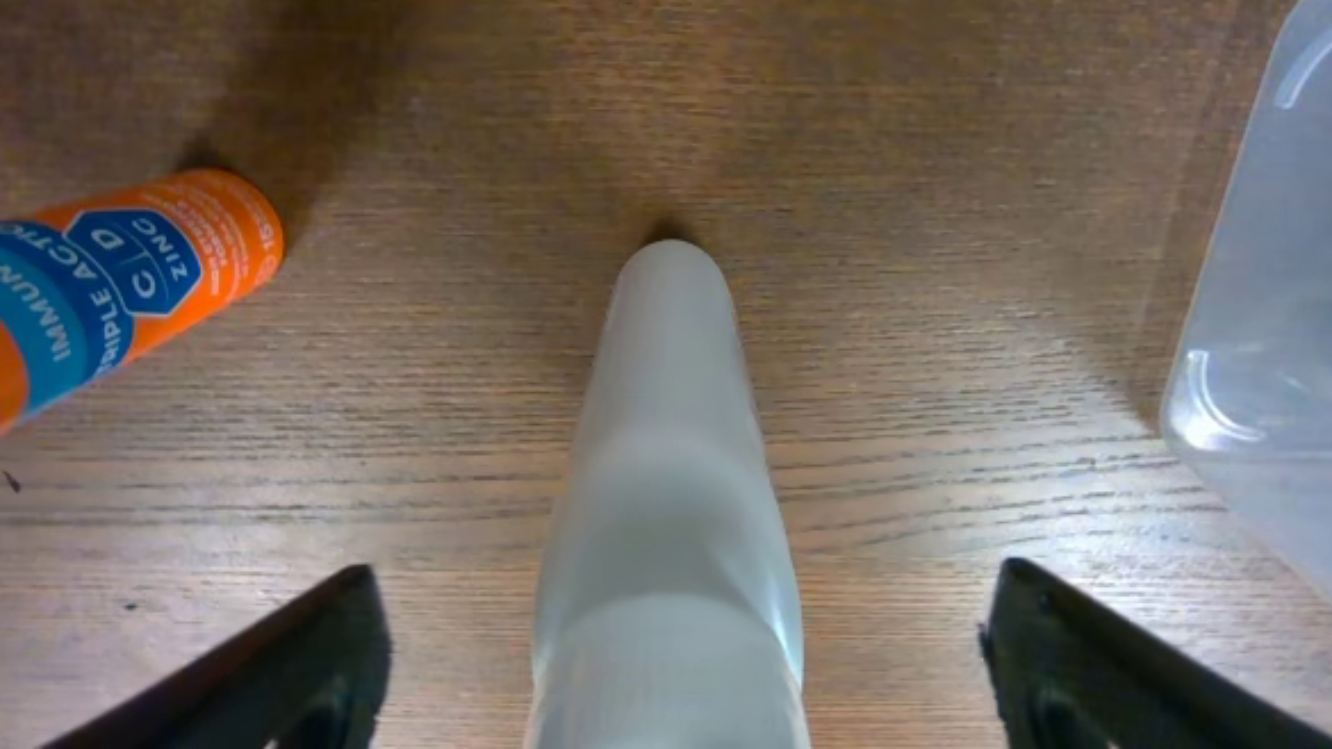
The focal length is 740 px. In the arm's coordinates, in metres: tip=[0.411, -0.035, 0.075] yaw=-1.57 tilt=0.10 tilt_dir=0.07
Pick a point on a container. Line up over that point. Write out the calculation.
Container: at (96, 274)
Where the gripper would land: (692, 358)
Error right in the image ≈ -0.092 m
Error up in the image ≈ 0.033 m
Image right, in the arm's axes = (cos(yaw), sin(yaw)) = (cos(-1.57), sin(-1.57)) = (0.001, -1.000)
Image up, in the arm's axes = (-sin(yaw), cos(yaw)) = (1.000, 0.001)
Move = error right × image right + error up × image up = -0.092 × (0.001, -1.000) + 0.033 × (1.000, 0.001) = (0.033, 0.092) m
New position = tip + move = (0.411, -0.035) + (0.033, 0.092) = (0.444, 0.057) m
Length of the move = √(0.033² + 0.092²) = 0.098 m
Lined up to begin with (within 0.02 m)? 0.098 ≥ 0.02, so no
